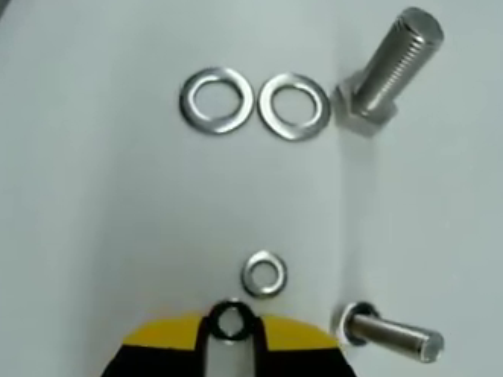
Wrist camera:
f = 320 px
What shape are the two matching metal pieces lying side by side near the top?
They are flat rings with a round hole in the middle.
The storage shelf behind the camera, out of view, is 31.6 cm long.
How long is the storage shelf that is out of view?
The storage shelf is 31.6 cm long.
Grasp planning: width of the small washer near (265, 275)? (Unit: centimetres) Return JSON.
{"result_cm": 1.9}
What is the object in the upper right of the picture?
It is a silver metal bolt with a threaded shaft.
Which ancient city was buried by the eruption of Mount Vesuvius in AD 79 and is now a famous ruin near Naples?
Pompeii
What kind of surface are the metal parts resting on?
They are resting on a plain, pale grey-white surface.
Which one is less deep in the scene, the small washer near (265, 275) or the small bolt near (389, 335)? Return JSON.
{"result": "small bolt"}
